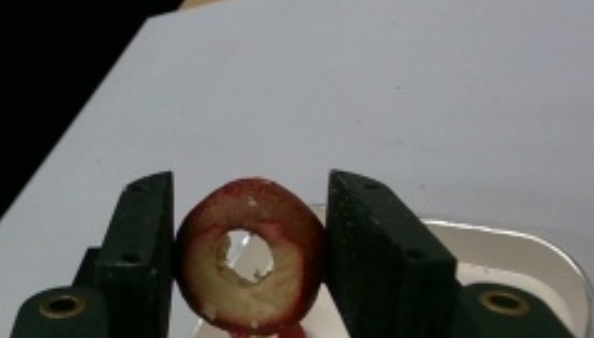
Which is closer: the point at (458, 120), the point at (458, 6)?
The point at (458, 120).
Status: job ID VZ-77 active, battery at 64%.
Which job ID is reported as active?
VZ-77
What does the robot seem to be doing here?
Gripping a small cored fruit
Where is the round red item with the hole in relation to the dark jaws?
Between the two jaws
Quick one: depth of the cored hawthorn at (252, 254)?
0.274 m.
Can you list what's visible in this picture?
A red fruit-like ring with a hole, two dark gripper jaws, a pale tray and a light tabletop.
